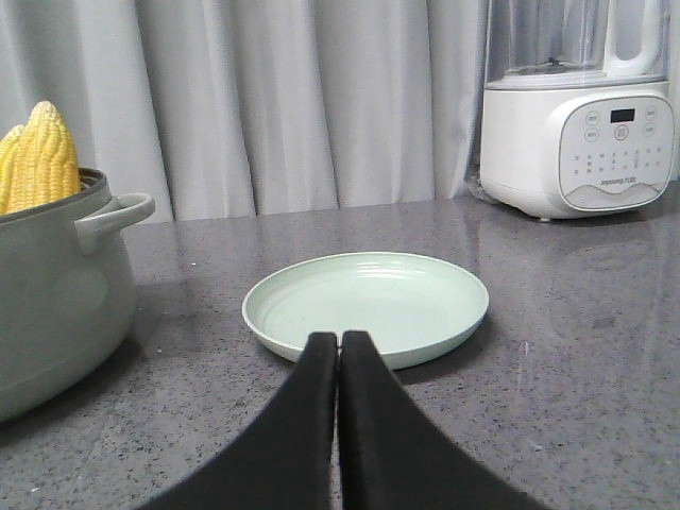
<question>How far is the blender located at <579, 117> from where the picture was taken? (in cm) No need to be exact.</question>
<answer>61</answer>
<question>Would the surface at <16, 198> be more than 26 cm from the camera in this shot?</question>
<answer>yes</answer>
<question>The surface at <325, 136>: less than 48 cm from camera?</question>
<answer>no</answer>
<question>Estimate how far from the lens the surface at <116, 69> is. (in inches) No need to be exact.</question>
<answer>29</answer>
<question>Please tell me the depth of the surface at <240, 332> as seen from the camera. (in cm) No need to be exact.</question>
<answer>45</answer>
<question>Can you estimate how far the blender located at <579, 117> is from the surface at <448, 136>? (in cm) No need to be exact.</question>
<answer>24</answer>
